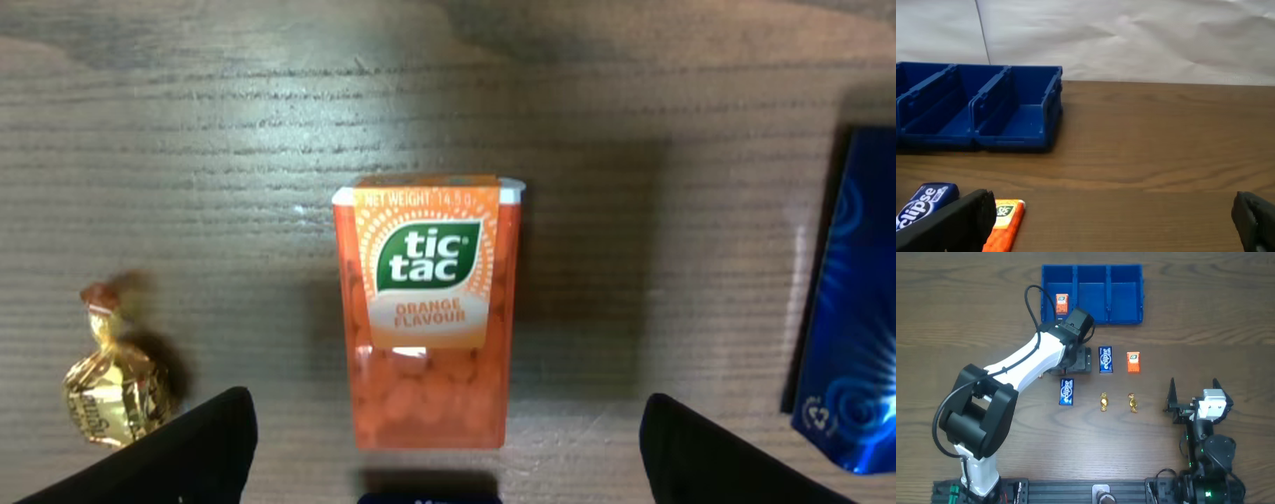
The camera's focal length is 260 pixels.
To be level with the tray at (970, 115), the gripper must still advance 223 mm.
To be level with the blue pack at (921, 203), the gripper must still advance 109 mm.
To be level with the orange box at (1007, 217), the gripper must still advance 105 mm.
